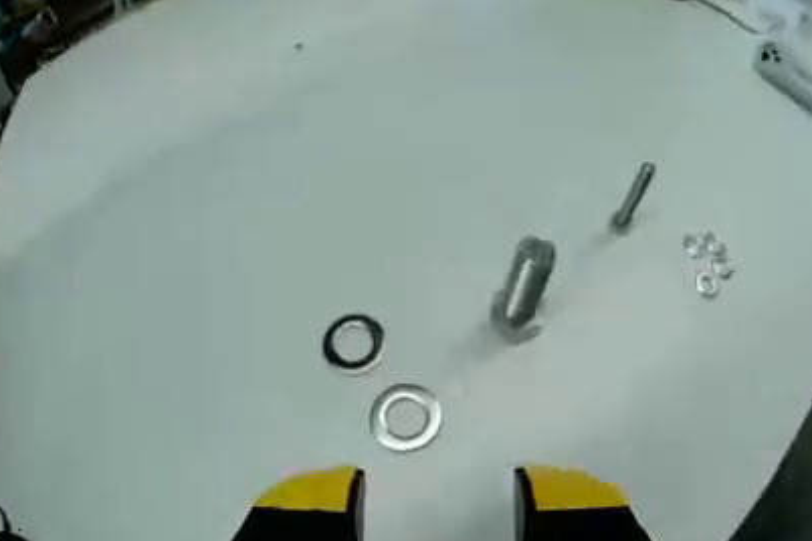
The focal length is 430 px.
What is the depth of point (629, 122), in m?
0.35
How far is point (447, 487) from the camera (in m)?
0.20
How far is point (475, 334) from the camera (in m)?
0.24
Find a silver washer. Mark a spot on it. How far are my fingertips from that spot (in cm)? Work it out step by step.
Where the fingertips would meet: at (425, 446), depth ≈ 12.4 cm
Silver washer: at (407, 418), depth ≈ 21.7 cm
Forward = object depth − fingertip depth = 21.7 − 12.4 = 9.3 cm
Right of the fingertips ≈ -1.1 cm
Down from the fingertips ≈ 2.2 cm
Straight-line distance = √(forward² + right² + down²) = √(9.3² + (-1.1)² + 2.2²) = 9.6 cm
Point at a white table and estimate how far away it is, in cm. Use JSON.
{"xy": [265, 152], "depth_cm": 32.8}
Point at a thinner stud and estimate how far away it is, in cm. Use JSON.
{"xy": [633, 194], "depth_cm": 24.7}
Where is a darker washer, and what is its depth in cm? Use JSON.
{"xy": [354, 344], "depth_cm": 24.0}
